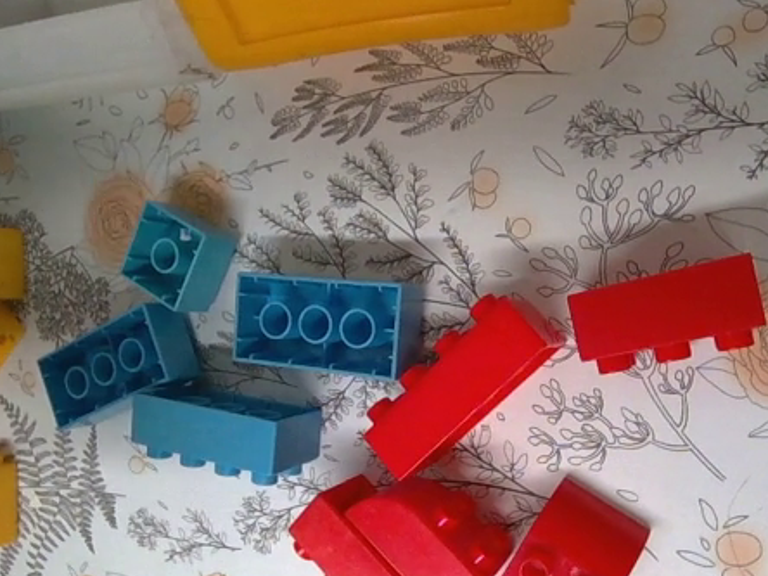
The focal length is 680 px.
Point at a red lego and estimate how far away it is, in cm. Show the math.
Pixel: (659, 313)
Endpoints: (576, 335), (759, 297)
Size in pixels = √((759 − 576)² + (335 − 297)²) = 187 px
Real size ≈ 4.7 cm
Distance = focal length × real size / size in pixels = 680 × 4.7 / 187 = 17.1 cm
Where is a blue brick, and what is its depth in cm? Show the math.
Pixel: (355, 327)
Endpoints: (238, 320), (418, 333)
Size in pixels = √((418 − 238)² + (333 − 320)²) = 180 px
Real size ≈ 6.6 cm
Distance = focal length × real size / size in pixels = 680 × 6.6 / 180 = 24.9 cm
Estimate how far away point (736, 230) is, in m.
0.199
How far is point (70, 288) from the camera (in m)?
0.301
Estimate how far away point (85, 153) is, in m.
0.292
